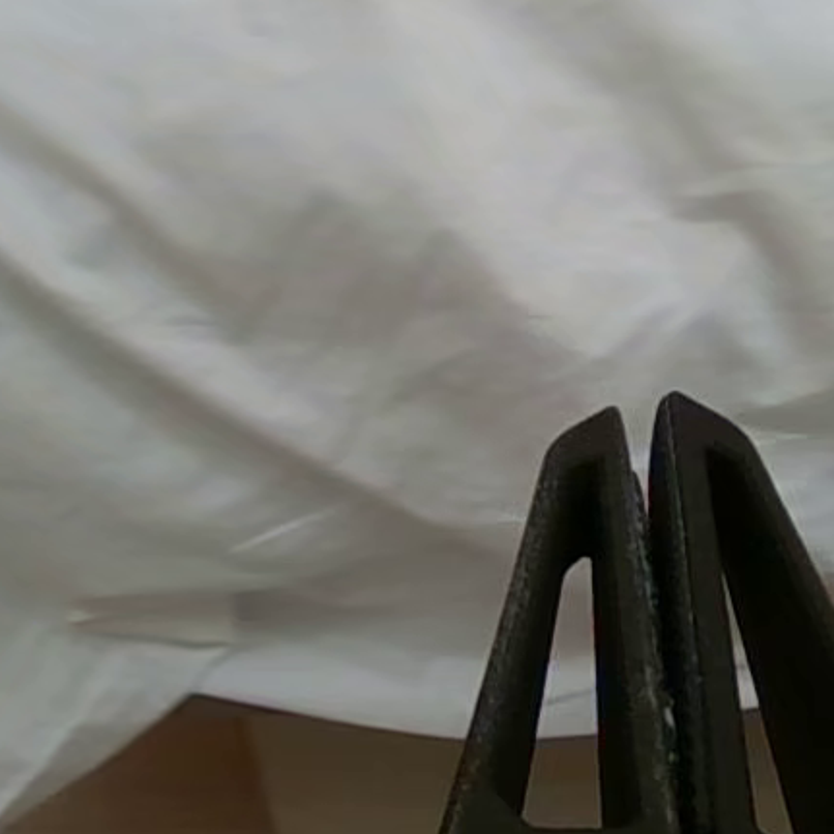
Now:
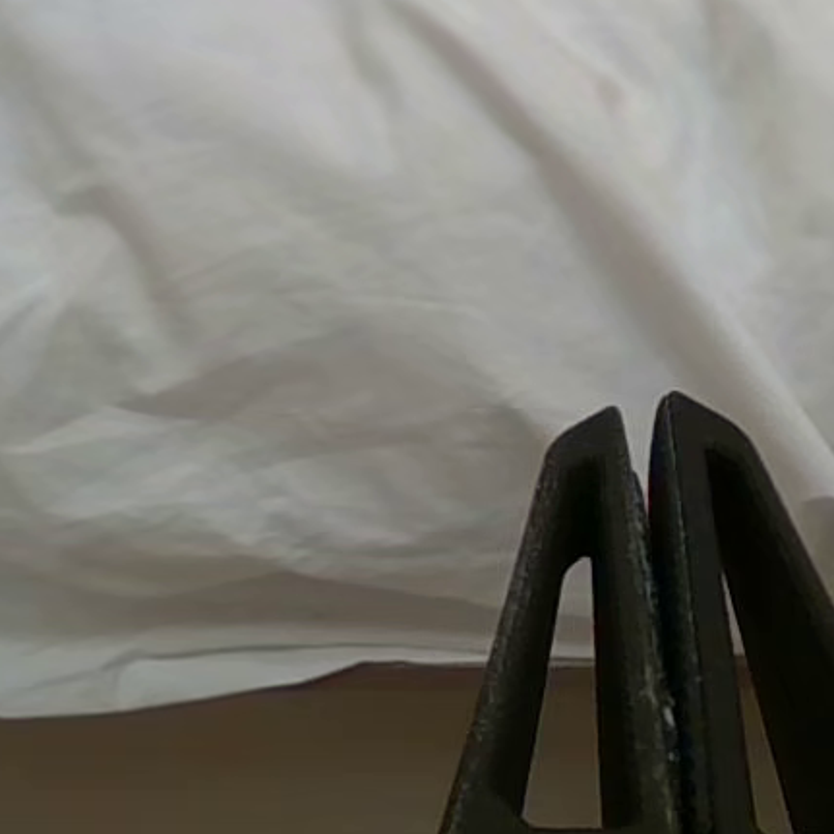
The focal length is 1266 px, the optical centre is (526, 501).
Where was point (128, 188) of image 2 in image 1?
[779, 193]
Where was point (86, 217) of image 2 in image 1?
[715, 223]
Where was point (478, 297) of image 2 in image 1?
out of view
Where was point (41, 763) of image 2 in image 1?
[407, 781]
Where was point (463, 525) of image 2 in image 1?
out of view
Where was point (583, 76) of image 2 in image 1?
out of view
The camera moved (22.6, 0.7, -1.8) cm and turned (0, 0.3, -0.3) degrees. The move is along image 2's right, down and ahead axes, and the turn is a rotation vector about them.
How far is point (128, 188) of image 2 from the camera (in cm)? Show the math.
Match in image 1: (779, 193)
Lens distortion: small
Without the rotation = (779, 193) rotated by (0, -0.3, 0.3) degrees = (774, 195)
Parallax in x = 774 - 128 = 646 px
Pixels from centre = 774 - 526 = 248 px
Depth = (focal length · move right - pixels from centre · move ahead) / parallax = (1266 · 22.6 - 248 · (-1.8)) / 646 = (28611.6 - (-446.4)) / 646 = 29058 / 646 = 45.0 cm
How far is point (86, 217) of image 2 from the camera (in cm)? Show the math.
Match in image 1: (715, 223)
Lens distortion: small
Without the rotation = (715, 223) rotated by (0, -0.3, 0.3) degrees = (710, 224)
Parallax in x = 710 - 86 = 624 px
Pixels from centre = 710 - 526 = 184 px
Depth = (focal length · move right - pixels from centre · move ahead) / parallax = (1266 · 22.6 - 184 · (-1.8)) / 624 = (28611.6 - (-331.2)) / 624 = 28942.8 / 624 = 46.4 cm
